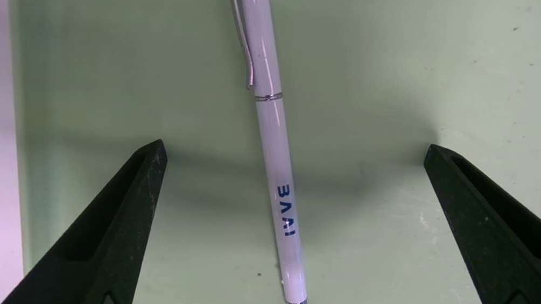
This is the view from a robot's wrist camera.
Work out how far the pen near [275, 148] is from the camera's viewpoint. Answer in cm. 11.9
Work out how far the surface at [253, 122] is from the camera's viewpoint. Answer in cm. 12.1
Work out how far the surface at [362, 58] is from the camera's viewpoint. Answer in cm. 11.4
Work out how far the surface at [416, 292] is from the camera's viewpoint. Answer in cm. 14.3
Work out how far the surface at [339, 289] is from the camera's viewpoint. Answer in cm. 14.2
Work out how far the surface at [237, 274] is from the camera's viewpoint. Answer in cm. 14.0
